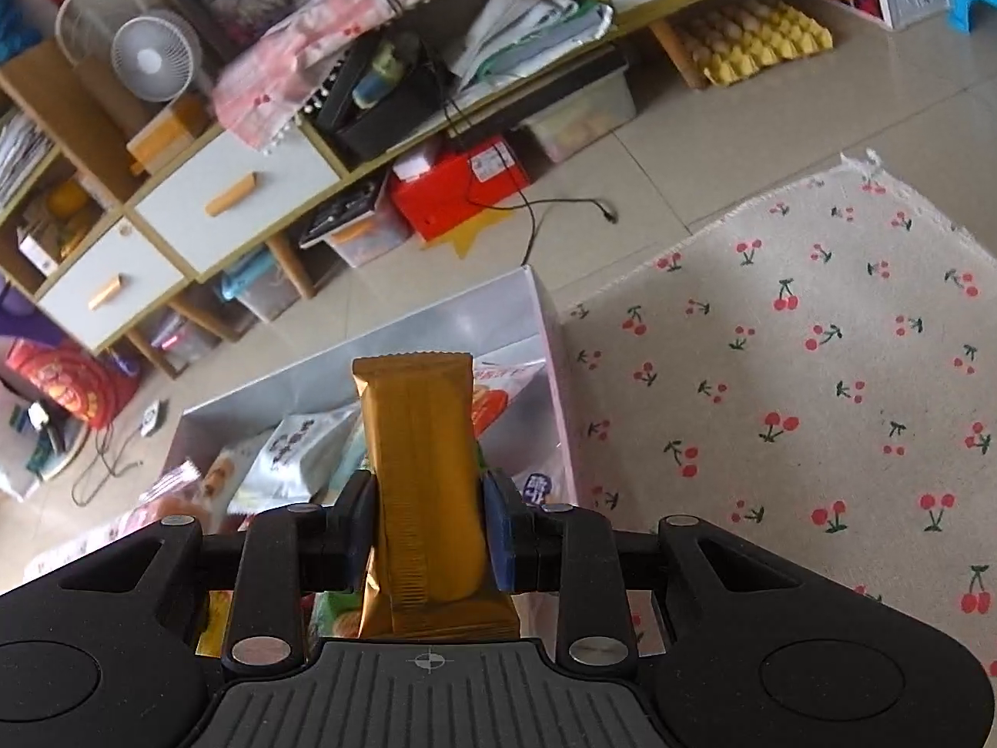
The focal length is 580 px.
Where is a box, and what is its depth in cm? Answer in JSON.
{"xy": [466, 182], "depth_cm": 96.8}
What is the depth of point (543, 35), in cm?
78.5
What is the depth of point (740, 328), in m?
0.230
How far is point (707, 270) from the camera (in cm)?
25.9
